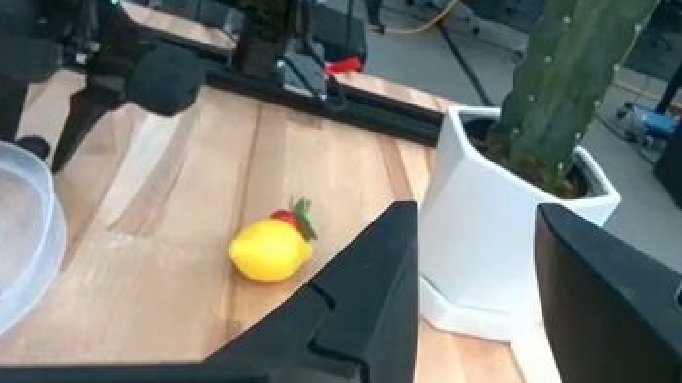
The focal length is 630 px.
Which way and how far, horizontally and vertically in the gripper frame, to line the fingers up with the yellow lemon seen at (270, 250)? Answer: To center the yellow lemon seen at (270, 250) on the tool axis, the gripper moves 12.2 cm left and 17.8 cm down.
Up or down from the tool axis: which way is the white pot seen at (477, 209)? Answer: In the tool frame, pointing straight at the white pot seen at (477, 209) requires the gripper to move down.
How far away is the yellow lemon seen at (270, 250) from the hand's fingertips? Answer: The straight-line distance between the gripper tips and the yellow lemon seen at (270, 250) is 35.0 cm.
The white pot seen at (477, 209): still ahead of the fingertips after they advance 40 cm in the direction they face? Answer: no
